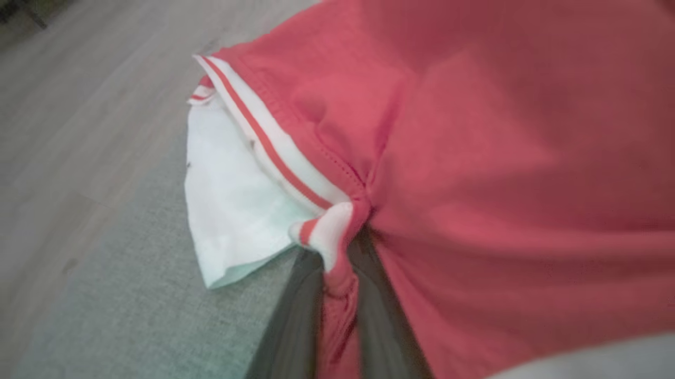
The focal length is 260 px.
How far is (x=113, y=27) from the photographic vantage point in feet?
2.614

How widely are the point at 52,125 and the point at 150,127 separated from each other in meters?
0.295

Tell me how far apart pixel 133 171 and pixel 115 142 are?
0.115m

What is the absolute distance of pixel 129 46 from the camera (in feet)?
2.456

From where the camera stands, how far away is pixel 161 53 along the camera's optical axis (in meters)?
0.725

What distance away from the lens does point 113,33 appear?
0.783 m

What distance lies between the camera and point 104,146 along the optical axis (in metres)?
0.592

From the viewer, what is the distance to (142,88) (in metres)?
0.667

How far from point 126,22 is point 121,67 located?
23.8 centimetres

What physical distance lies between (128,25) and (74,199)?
0.633 metres

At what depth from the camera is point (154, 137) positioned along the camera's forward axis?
23.25 inches

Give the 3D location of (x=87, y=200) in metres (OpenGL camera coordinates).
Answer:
(-0.535, 0.001, -0.533)

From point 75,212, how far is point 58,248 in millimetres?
78

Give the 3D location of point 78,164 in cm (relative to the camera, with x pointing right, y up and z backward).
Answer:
(-60.0, 8.4, -57.4)

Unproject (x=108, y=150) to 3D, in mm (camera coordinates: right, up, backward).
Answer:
(-536, 117, -586)

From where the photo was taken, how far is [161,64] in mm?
704

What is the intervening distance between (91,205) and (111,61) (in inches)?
19.10

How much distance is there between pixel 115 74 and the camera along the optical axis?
2.291 feet
